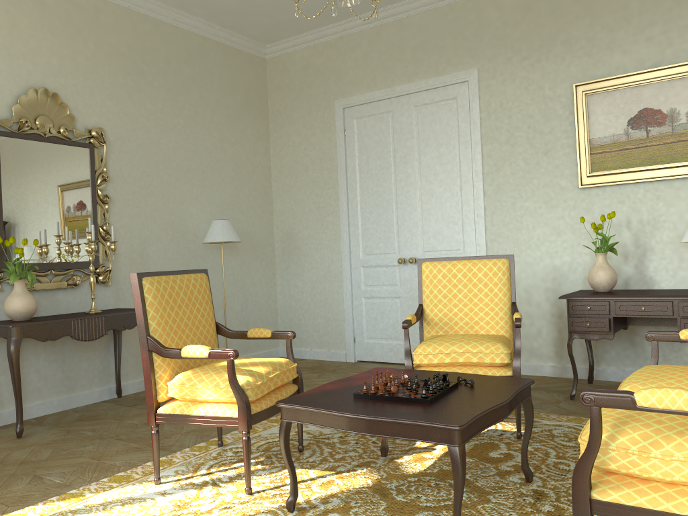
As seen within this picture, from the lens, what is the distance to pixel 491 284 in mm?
4034

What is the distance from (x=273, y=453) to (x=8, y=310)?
7.29 ft

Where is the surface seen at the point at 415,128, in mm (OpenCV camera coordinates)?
(712, -1286, 5925)

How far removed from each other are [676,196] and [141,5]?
491 cm

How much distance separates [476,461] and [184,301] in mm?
1796

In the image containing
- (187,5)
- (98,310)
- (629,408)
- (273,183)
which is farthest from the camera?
(273,183)

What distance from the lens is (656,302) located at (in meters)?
4.03

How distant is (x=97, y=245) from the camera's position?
16.5 feet

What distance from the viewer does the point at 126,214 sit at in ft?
17.5

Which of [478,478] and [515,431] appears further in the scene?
[515,431]

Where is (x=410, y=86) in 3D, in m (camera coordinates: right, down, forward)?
(0.66, -1.70, 5.91)

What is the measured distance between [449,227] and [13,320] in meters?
3.76

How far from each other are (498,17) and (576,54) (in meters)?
0.82

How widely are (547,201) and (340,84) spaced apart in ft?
8.43

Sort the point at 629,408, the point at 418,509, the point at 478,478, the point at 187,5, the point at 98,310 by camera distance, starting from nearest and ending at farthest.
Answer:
the point at 629,408, the point at 418,509, the point at 478,478, the point at 98,310, the point at 187,5

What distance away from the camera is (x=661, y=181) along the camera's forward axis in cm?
470

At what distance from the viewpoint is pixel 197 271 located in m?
3.54

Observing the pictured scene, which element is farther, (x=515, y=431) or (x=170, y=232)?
(x=170, y=232)

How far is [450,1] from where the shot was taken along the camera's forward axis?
565cm

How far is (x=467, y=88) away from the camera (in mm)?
5596

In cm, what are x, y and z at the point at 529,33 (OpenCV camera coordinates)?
(163, -198, 525)

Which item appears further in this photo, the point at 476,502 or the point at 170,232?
the point at 170,232

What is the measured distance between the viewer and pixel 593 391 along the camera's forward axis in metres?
1.69
